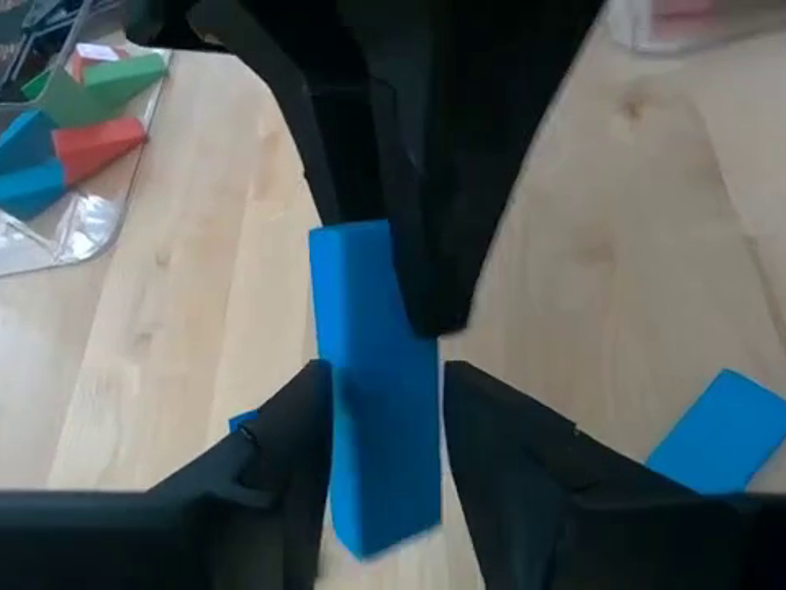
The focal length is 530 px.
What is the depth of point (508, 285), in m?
0.23
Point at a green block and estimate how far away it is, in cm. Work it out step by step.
Location: (118, 79)
Endpoints: (87, 89), (165, 74)
Apparent span = sqrt((165 - 87)**2 + (89 - 74)**2) = 79 px
Real span ~ 5.9 cm
Depth = focal length * real span / apparent span = 530 * 5.9 / 79 = 39.6 cm
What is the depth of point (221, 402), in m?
0.26
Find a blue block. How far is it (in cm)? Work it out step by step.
Location: (385, 490)
Endpoints: (366, 222), (394, 545)
Apparent span = sqrt((394 - 366)**2 + (545 - 222)**2) = 324 px
Real span ~ 6.7 cm
Depth = focal length * real span / apparent span = 530 * 6.7 / 324 = 11.0 cm
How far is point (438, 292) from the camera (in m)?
0.11
